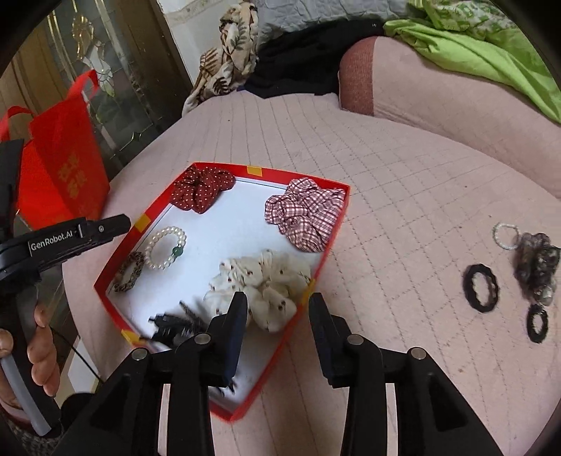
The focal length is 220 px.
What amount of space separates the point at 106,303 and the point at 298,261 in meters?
0.253

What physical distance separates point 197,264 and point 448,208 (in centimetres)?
33.0

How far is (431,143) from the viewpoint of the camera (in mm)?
304

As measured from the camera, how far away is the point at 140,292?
230mm

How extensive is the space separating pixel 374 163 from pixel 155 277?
1.148ft

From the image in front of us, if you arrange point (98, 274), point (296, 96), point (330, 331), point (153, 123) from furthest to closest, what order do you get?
point (153, 123)
point (296, 96)
point (98, 274)
point (330, 331)

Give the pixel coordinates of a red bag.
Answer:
(63,175)

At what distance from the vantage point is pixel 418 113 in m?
0.344

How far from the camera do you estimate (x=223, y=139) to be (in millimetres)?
429

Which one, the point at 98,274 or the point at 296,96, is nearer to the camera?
the point at 98,274

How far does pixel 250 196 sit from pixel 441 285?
0.853 feet

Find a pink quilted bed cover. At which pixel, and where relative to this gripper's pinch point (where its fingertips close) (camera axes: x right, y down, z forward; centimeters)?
(403, 182), offset (17.8, -12.0, 12.9)

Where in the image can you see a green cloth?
(491, 46)

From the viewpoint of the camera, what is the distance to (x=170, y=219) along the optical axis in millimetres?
296

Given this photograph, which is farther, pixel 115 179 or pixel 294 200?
pixel 115 179

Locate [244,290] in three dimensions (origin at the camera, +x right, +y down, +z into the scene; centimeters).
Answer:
(-2.7, 4.1, 17.8)

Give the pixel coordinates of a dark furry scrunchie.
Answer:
(536, 263)

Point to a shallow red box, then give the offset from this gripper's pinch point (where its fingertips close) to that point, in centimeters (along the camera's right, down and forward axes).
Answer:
[337,225], offset (6.0, -5.3, 8.2)

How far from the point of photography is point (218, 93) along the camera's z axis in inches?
24.47

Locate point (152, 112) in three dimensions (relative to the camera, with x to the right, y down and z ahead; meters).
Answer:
(-0.623, -0.648, 0.804)

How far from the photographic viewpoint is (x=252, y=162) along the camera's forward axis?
0.348m

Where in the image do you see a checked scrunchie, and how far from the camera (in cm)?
(305, 214), 22.2 cm

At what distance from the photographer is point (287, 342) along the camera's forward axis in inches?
6.95
